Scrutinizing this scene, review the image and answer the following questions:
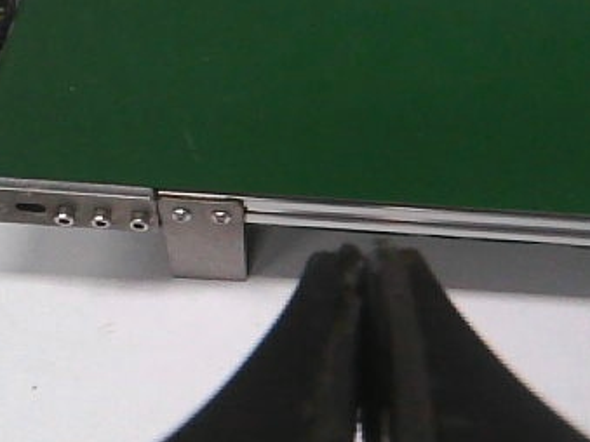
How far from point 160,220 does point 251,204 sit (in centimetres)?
3.9

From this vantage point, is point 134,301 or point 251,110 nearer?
point 251,110

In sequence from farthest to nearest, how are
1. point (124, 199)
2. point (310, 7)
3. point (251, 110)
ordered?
1. point (310, 7)
2. point (251, 110)
3. point (124, 199)

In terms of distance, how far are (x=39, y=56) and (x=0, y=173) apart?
2.34 inches

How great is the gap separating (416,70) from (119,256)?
6.29 inches

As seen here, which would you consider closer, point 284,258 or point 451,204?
point 451,204

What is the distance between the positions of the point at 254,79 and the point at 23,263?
134 mm

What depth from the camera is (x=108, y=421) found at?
36.8 centimetres

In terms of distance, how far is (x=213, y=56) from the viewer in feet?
1.223

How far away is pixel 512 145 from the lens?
1.156 feet

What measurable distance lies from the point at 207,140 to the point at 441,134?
97mm

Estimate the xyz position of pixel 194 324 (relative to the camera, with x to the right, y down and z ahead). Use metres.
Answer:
(-0.044, 0.044, 0.388)

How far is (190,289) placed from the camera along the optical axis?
1.299 ft

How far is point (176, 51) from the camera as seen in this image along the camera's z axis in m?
0.374

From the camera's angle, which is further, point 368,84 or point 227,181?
point 368,84

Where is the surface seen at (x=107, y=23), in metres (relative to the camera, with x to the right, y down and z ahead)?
(-0.084, -0.088, 0.381)

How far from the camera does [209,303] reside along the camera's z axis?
0.393m

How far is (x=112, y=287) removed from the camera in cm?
39.6

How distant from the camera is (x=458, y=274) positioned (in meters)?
0.402

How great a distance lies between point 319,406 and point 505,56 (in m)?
0.323

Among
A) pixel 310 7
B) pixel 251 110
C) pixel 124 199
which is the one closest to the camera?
pixel 124 199

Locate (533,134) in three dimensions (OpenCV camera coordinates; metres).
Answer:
(0.101, -0.036, 0.355)

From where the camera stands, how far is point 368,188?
0.341m
